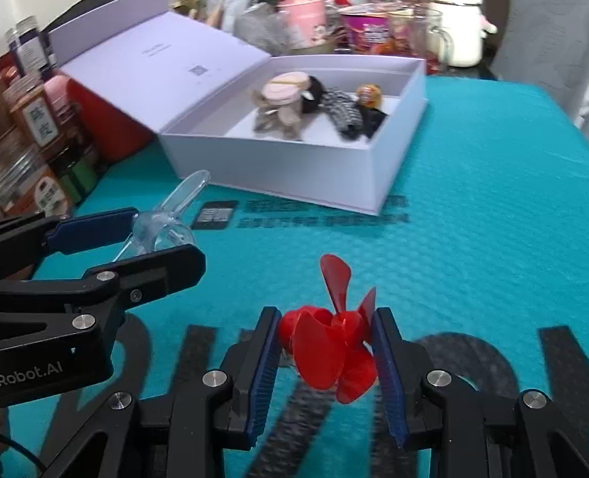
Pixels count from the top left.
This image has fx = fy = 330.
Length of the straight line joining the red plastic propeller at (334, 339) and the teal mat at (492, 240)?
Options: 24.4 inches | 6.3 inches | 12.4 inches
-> 6.3 inches
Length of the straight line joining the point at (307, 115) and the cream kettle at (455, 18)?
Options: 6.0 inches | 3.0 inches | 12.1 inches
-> 12.1 inches
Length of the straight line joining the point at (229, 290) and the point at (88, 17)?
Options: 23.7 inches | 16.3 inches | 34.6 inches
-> 16.3 inches
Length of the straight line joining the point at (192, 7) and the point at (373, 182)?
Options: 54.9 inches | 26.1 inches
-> 26.1 inches
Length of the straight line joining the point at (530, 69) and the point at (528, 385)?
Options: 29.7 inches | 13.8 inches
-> 29.7 inches
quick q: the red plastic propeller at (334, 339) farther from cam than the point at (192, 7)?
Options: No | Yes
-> No
